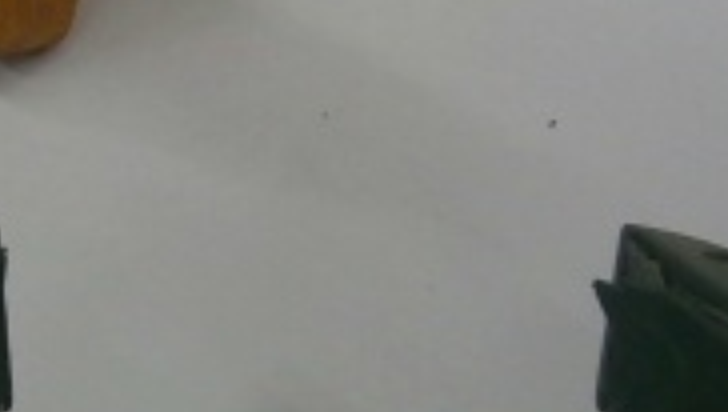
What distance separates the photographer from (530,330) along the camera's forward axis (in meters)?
0.17

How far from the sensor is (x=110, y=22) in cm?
20.2

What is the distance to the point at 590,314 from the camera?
170mm

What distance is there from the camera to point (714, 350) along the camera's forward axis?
84 mm

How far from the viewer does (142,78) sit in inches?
7.56

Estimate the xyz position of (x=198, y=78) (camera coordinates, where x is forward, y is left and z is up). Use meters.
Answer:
(0.194, 0.038, 0.029)

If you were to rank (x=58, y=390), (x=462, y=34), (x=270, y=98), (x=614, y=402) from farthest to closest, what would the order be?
1. (x=462, y=34)
2. (x=270, y=98)
3. (x=58, y=390)
4. (x=614, y=402)

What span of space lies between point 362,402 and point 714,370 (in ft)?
0.25

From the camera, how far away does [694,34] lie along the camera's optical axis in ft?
0.74

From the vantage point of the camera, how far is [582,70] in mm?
211

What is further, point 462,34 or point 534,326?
point 462,34

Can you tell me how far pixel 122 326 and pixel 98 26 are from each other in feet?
0.27

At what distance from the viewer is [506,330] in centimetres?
16.5

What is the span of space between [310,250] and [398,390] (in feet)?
0.11

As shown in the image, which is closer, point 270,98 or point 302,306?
point 302,306

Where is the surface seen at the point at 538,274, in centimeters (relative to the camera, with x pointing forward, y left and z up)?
(17.3, -3.3, -1.3)

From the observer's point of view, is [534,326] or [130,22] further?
[130,22]

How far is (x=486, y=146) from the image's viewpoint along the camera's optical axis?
0.19 m

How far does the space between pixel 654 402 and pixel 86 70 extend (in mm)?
144

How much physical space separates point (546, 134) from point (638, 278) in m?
0.10

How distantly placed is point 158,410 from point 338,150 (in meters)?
0.07

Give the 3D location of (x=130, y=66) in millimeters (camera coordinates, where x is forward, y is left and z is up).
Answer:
(194, 53, 32)

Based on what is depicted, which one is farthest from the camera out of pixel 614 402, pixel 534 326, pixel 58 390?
pixel 534 326
